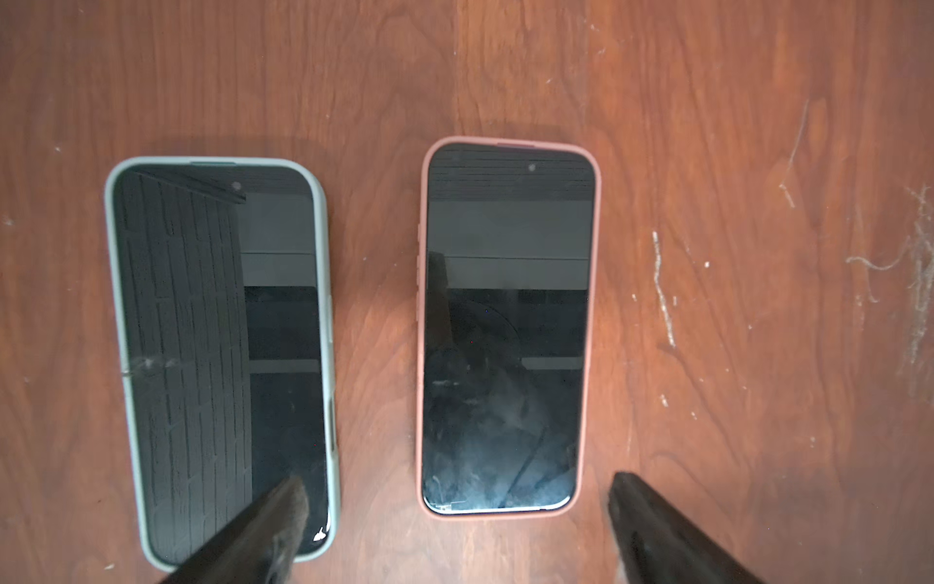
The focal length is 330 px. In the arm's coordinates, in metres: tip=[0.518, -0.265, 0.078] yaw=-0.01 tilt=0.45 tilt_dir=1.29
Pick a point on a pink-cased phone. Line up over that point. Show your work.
Pink-cased phone: at (556, 147)
Going straight down, the gripper lands at: (447, 413)
Error right in the picture ≈ 0.045 m
Error up in the picture ≈ 0.106 m
Picture right, in the arm's axes = (cos(yaw), sin(yaw)) = (cos(-0.01), sin(-0.01)) = (1.000, -0.010)
Picture up, in the arm's axes = (-sin(yaw), cos(yaw)) = (0.010, 1.000)
Move = error right × picture right + error up × picture up = 0.045 × (1.000, -0.010) + 0.106 × (0.010, 1.000) = (0.046, 0.106) m
Target = tip + move = (0.518, -0.265) + (0.046, 0.106) = (0.564, -0.159) m
Distance to move = √(0.046² + 0.106²) = 0.116 m
Lined up to begin with (within 0.02 m)? 0.116 ≥ 0.02, so no
